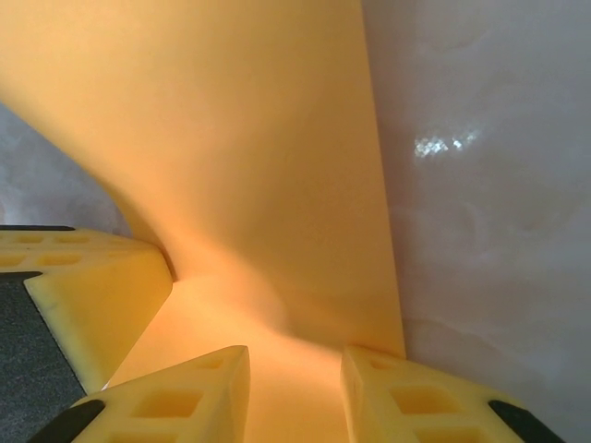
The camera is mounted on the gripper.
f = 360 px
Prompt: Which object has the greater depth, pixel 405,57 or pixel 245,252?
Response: Pixel 245,252

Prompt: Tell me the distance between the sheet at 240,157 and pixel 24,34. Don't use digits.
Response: Ten centimetres

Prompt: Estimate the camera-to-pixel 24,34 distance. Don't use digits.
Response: Twelve centimetres

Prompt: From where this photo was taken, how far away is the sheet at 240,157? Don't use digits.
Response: Nine centimetres

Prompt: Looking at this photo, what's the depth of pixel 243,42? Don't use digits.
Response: Eight centimetres

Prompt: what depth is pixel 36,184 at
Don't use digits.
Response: Fourteen centimetres

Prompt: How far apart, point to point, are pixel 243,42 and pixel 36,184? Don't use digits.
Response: Eleven centimetres

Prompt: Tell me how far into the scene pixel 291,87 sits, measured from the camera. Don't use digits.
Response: Eight centimetres

